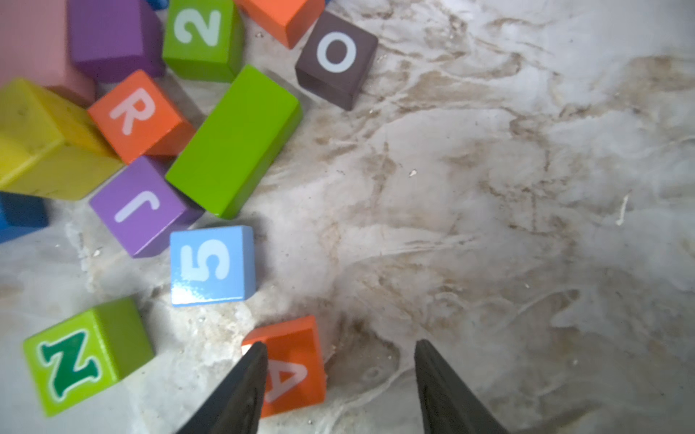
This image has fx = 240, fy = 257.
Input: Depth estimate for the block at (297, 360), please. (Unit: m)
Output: 0.098 m
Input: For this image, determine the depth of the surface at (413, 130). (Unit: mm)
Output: 125 mm
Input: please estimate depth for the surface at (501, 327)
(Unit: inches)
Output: 4.6 in
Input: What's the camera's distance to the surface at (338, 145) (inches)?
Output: 4.8 in
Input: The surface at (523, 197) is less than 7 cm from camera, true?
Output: no
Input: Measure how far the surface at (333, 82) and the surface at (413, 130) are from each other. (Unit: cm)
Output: 4.6 cm
